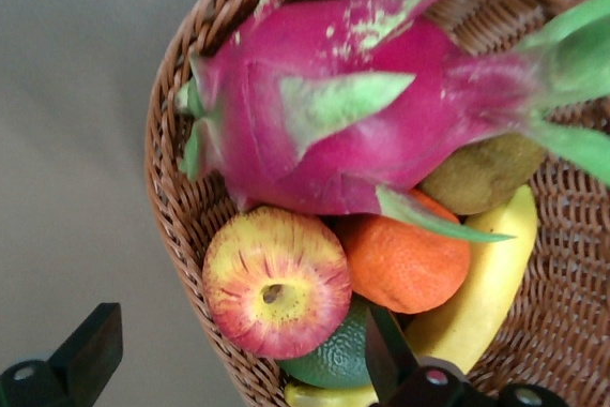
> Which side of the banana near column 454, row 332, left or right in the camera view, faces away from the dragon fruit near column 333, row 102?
right
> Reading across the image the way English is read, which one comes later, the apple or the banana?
the banana
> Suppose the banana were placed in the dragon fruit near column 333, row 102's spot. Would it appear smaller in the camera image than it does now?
no
